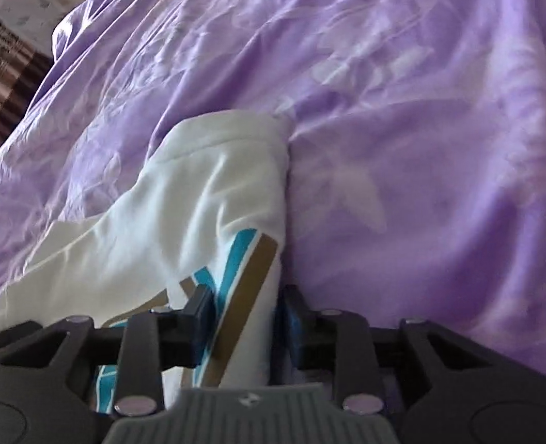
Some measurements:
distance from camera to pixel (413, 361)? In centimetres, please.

Roughly 7.5 centimetres

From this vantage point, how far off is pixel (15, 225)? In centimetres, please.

Roughly 40.3 centimetres

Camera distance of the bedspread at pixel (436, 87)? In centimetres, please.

Roughly 16.0 centimetres

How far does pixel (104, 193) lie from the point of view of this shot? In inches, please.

Roughly 11.2 inches

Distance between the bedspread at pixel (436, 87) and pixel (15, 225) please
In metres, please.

Roughly 0.468 metres

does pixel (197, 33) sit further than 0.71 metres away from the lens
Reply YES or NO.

NO

